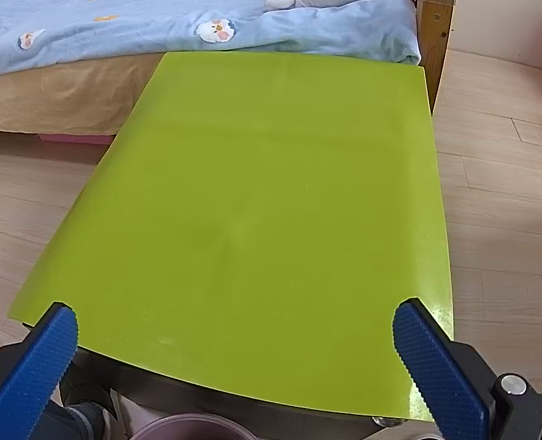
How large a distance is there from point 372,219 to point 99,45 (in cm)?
71.0

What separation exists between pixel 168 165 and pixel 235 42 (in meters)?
0.343

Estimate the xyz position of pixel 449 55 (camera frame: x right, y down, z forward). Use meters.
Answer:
(0.807, -0.705, 1.432)

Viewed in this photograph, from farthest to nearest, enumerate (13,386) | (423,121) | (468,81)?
(468,81) → (423,121) → (13,386)

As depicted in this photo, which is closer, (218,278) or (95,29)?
(218,278)

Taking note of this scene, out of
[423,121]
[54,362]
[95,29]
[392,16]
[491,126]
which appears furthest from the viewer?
[491,126]

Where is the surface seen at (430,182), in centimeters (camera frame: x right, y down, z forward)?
(20.7, -4.6, 45.9)

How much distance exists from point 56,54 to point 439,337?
3.198ft

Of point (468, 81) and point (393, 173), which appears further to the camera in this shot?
point (468, 81)

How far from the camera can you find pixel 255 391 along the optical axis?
304 mm

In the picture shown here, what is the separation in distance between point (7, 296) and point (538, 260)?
136.1cm

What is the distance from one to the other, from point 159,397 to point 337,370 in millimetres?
269

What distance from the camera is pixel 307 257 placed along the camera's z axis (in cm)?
39.1

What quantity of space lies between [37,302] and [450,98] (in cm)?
136.1

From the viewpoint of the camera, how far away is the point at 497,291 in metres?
0.759

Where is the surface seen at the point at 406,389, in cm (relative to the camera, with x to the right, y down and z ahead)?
(12.2, 15.0, 29.8)

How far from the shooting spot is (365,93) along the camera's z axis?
57.4 cm

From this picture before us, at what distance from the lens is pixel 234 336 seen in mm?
338

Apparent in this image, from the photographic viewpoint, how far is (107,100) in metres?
0.843

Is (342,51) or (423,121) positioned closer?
(423,121)

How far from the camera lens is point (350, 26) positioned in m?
0.649

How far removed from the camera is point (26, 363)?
0.240 feet

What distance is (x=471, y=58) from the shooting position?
1.431 m
